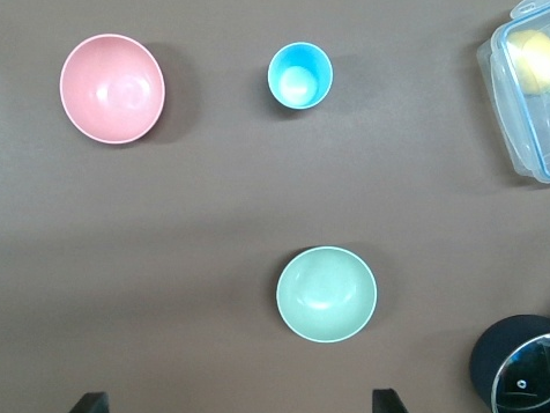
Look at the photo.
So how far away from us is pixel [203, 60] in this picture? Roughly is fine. Around 62 centimeters.
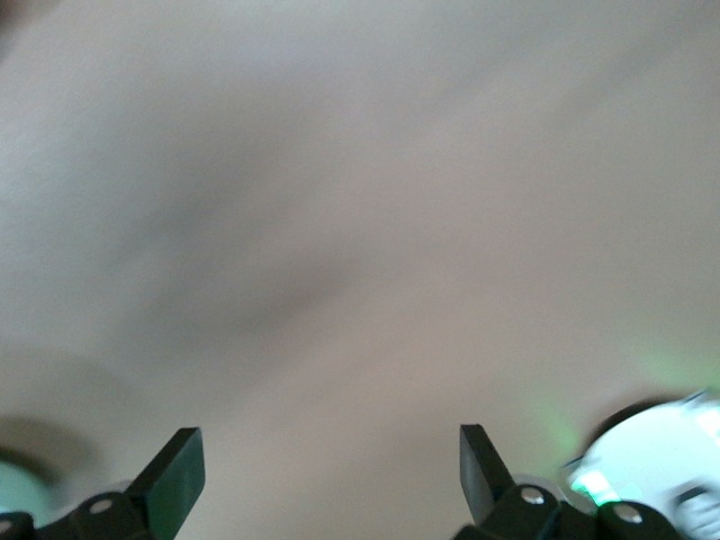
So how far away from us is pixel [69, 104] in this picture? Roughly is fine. Around 24 centimeters.
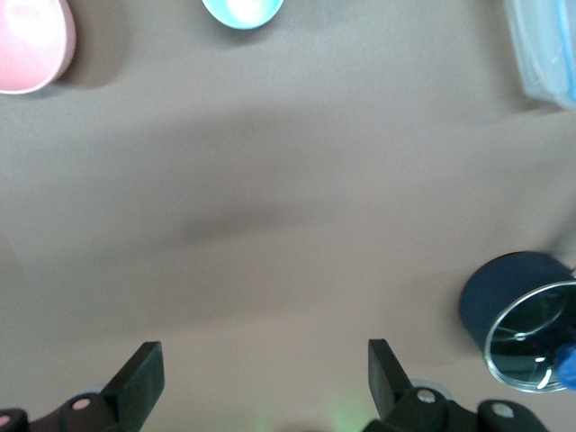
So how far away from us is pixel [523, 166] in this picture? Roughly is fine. Around 42 centimeters.
